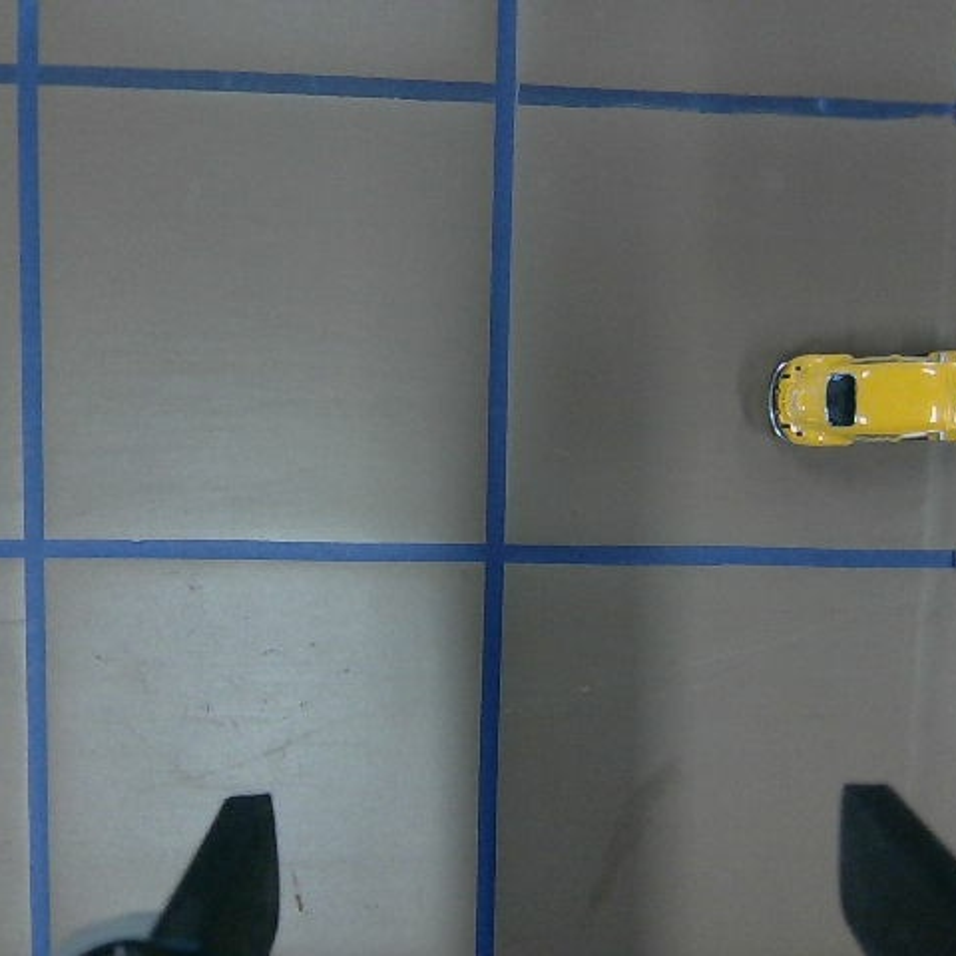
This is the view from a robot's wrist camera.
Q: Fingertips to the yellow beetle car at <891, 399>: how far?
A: 37.1 centimeters.
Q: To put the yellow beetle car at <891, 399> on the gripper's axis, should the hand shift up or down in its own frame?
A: Up.
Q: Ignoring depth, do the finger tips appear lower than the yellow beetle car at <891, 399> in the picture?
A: Yes.
